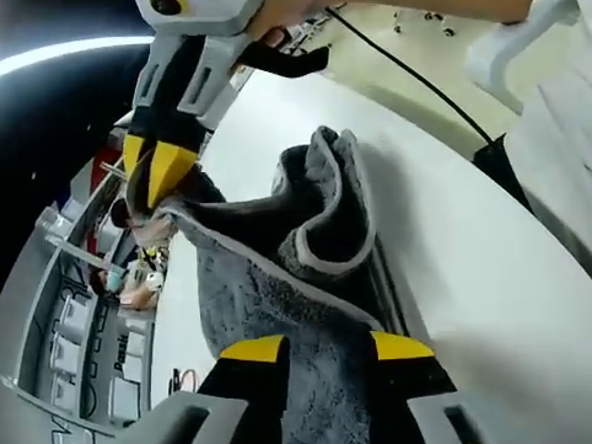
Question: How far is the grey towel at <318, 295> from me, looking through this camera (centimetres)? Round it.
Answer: 13 centimetres

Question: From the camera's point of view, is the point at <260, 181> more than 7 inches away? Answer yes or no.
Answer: Yes

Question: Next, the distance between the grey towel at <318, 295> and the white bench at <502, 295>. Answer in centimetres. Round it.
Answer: 9 centimetres

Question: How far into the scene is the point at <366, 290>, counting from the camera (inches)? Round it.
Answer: 6 inches

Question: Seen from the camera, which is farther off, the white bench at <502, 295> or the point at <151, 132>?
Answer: The point at <151, 132>

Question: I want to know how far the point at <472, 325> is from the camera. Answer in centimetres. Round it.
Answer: 10 centimetres

